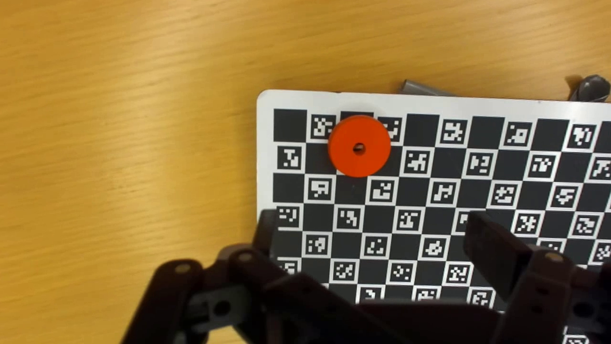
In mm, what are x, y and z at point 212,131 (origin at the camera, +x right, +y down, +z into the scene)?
(-62, -28, 231)

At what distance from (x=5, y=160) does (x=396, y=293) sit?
281 millimetres

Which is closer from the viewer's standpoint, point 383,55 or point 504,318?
point 504,318

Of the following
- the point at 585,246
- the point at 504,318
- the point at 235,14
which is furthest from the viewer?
the point at 585,246

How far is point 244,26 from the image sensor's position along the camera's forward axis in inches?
8.51

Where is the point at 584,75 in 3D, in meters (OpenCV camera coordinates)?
(0.179, -0.064, 0.226)

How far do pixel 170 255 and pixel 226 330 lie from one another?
7.3 centimetres

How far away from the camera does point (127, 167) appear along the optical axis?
23.6 centimetres

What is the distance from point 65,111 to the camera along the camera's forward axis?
22.7cm

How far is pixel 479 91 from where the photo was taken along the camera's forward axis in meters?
0.228

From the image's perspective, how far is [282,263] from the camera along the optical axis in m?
0.240

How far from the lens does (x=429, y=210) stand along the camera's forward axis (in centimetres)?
23.0

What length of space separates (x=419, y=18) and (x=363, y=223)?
134mm

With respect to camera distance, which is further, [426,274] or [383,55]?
[426,274]

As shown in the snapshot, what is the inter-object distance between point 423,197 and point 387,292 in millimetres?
75

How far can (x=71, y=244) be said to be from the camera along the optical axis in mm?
249

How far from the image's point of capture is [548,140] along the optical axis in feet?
0.712

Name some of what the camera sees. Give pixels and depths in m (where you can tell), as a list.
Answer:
- orange-red ring (359, 166)
- checkered board (416, 200): 0.228 m
